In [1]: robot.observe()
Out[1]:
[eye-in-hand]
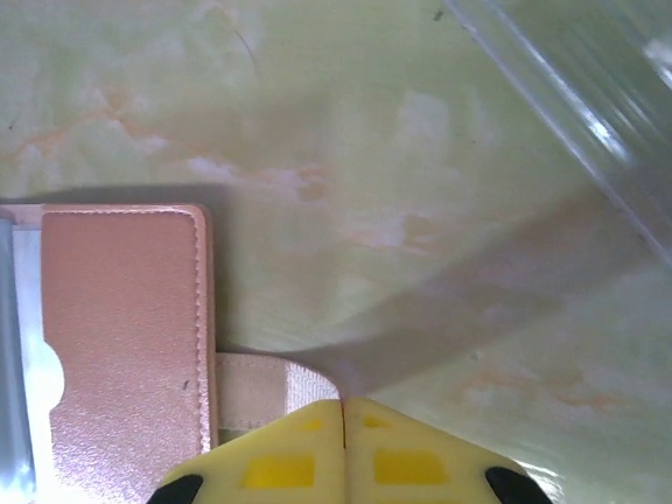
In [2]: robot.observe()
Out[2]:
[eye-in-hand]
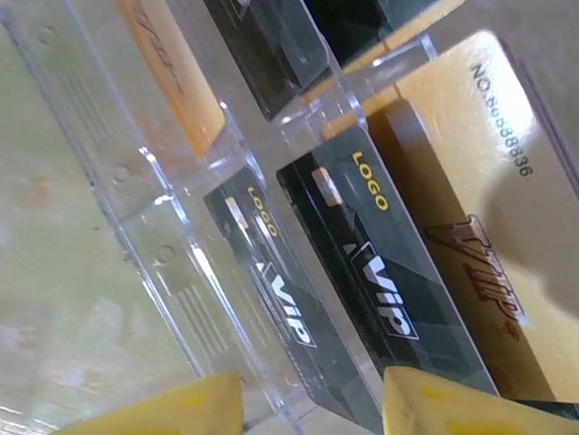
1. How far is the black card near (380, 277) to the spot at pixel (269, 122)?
Around 5.8 cm.
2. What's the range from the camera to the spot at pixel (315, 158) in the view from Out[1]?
Around 11.6 cm.
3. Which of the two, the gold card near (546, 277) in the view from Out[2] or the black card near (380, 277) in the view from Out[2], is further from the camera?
The black card.
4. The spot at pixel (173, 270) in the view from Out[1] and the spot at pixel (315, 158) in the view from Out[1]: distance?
Around 4.8 cm.
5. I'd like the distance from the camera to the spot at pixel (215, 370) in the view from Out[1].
Around 12.5 cm.
